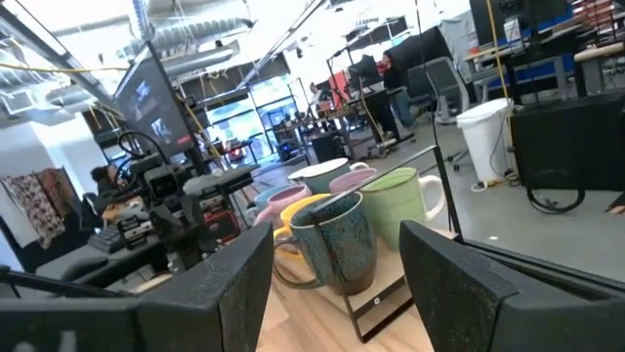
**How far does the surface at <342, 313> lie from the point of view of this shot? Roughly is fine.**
45 centimetres.

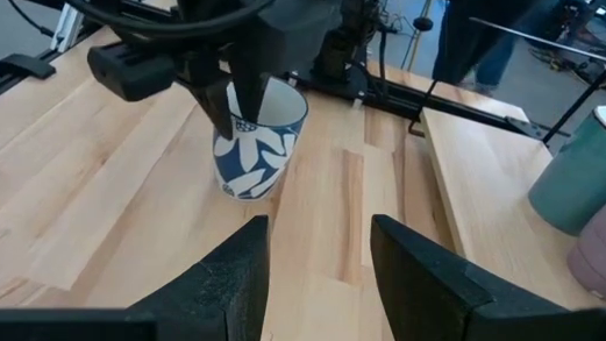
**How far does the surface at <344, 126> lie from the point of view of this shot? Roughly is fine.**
55 centimetres.

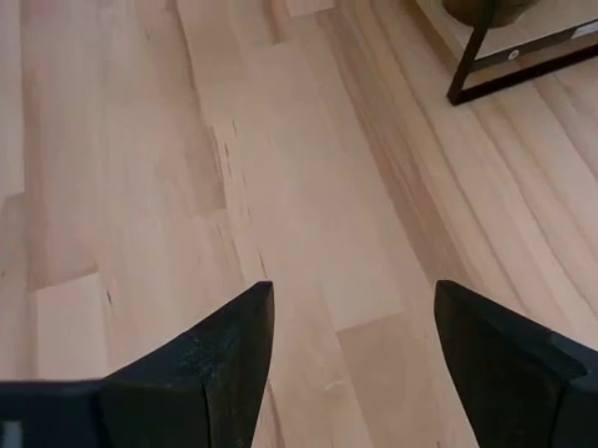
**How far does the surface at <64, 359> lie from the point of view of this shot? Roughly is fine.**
25 centimetres.

